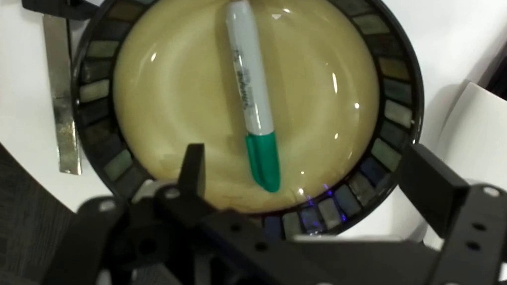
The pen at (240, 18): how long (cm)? 13.3 cm
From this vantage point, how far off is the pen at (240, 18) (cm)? 21.8 cm
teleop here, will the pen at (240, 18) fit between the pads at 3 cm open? yes
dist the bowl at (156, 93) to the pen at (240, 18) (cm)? 7.8 cm
